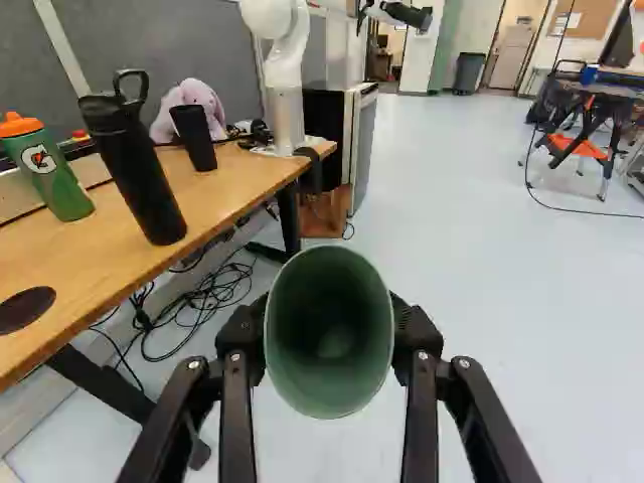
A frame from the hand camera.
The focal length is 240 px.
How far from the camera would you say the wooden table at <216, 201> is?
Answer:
602 mm
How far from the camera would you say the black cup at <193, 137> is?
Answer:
671 mm
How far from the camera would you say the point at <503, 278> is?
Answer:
1375 mm
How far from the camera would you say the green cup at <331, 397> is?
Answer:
128 mm
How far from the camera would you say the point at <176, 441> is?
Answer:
91 mm
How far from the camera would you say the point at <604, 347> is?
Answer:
1046 mm
